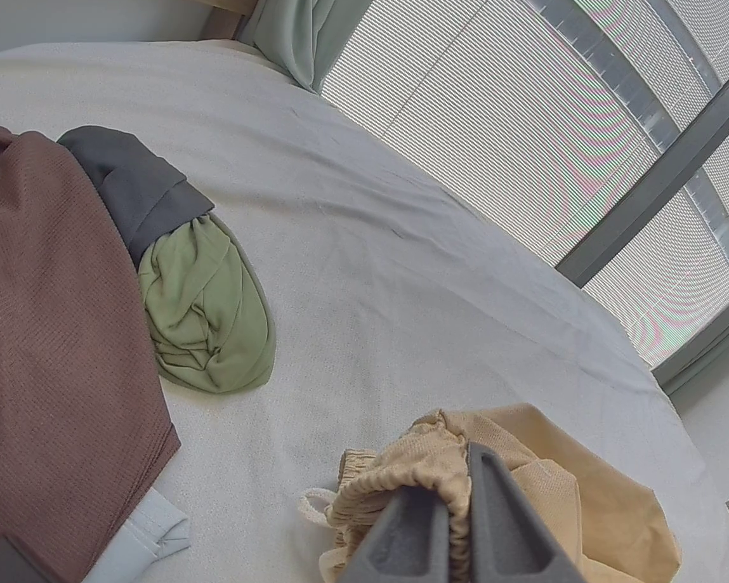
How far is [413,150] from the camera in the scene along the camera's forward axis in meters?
1.14

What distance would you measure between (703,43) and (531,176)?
100.5 centimetres

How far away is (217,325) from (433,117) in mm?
1097

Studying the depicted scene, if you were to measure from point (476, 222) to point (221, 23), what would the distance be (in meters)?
0.99

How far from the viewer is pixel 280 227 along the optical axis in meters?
0.39

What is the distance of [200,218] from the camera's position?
11.34 inches

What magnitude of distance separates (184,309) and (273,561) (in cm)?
16.6

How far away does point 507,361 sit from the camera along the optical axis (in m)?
0.45

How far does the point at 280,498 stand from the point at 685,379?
214.6cm

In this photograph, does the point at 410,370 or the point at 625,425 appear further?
the point at 625,425

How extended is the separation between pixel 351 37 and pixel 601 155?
1.06 meters

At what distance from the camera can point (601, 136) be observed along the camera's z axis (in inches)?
39.02

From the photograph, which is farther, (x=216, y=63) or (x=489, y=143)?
(x=489, y=143)

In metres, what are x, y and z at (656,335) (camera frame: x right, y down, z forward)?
(1.594, 0.269, 1.351)

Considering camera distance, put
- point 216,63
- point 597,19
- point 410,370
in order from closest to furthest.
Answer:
point 410,370
point 216,63
point 597,19

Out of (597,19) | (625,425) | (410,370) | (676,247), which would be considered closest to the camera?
(410,370)

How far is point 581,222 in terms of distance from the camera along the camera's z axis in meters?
1.22

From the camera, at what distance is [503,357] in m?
0.45

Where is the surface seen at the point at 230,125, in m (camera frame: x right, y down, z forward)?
(-0.219, -0.251, 0.481)

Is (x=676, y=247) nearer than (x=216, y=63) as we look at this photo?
No

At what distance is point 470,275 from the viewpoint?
60.8 centimetres

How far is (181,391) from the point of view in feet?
0.70

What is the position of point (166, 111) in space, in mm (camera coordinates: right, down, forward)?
(-289, -240, 406)
